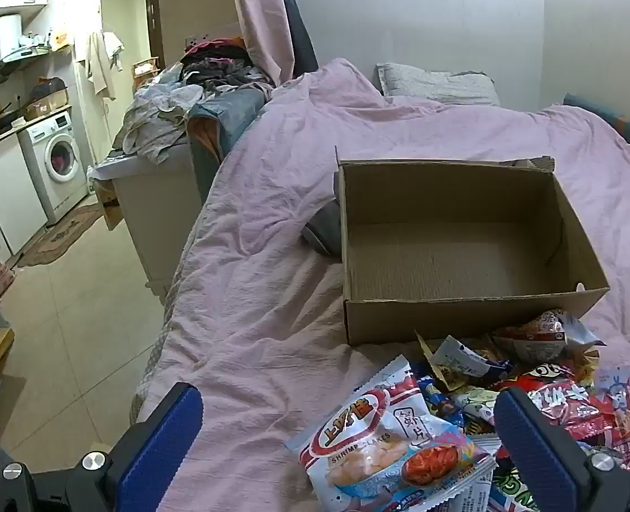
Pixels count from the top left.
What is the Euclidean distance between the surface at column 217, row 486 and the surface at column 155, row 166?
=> 80 centimeters.
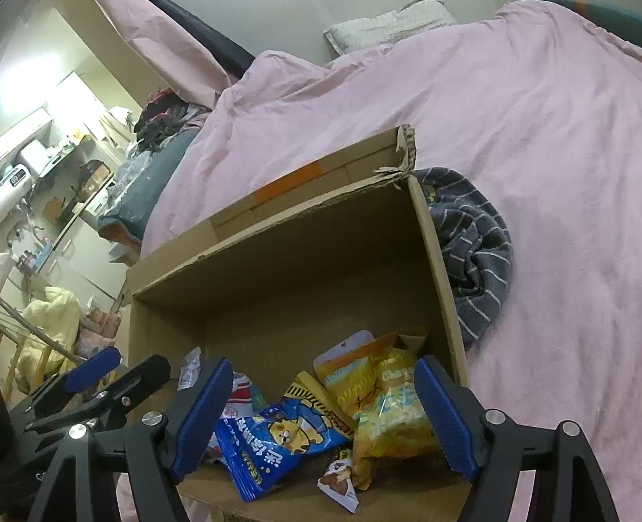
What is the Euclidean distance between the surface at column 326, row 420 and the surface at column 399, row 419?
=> 7 centimeters.
